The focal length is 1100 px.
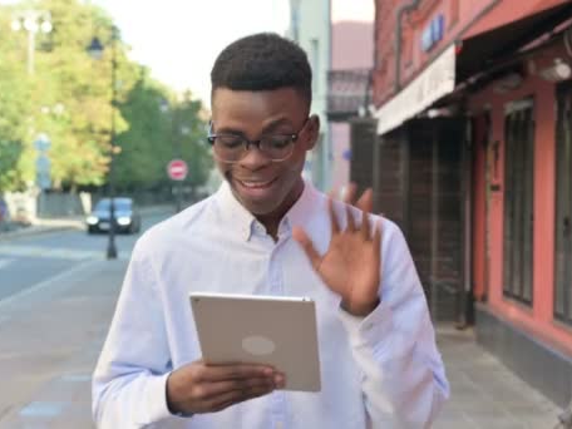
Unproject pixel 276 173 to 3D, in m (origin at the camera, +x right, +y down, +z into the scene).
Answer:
(-0.02, -0.08, 2.16)

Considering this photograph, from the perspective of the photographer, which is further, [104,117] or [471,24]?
[104,117]

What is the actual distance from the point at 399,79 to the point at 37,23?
47.7 m

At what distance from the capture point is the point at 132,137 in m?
71.1

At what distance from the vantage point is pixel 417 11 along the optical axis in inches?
618

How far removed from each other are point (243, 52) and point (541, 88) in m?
7.81

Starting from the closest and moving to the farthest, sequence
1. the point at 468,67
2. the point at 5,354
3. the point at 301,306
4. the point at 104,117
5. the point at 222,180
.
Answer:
the point at 301,306
the point at 222,180
the point at 468,67
the point at 5,354
the point at 104,117

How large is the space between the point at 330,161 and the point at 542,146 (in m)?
26.9

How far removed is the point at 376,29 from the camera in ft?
67.7

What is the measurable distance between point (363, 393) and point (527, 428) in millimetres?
5946

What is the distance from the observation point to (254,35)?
2.26 meters

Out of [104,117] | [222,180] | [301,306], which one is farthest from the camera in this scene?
[104,117]

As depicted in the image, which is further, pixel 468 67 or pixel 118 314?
pixel 468 67

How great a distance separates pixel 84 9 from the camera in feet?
204

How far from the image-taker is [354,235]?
2.07 metres

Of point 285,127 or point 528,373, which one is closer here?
point 285,127

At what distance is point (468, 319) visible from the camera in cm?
1356

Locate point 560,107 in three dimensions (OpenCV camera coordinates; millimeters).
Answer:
(2191, -858, 8869)

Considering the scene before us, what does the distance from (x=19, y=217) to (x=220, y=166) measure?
47.9 meters

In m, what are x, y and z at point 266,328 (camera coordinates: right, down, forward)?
(-0.03, 0.20, 1.96)

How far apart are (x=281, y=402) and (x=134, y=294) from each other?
0.37 metres

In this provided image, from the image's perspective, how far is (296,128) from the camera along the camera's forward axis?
216 centimetres

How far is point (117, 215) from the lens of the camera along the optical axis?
44.9m
